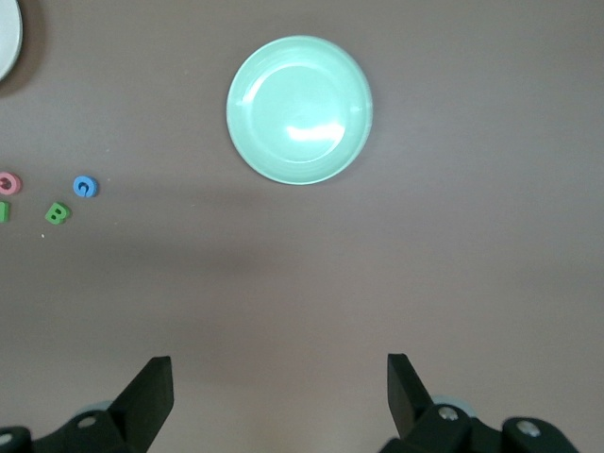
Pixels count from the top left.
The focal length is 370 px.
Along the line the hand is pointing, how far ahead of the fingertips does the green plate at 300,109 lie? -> 379 millimeters
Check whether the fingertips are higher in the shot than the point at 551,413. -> yes
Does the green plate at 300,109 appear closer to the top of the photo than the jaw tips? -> yes
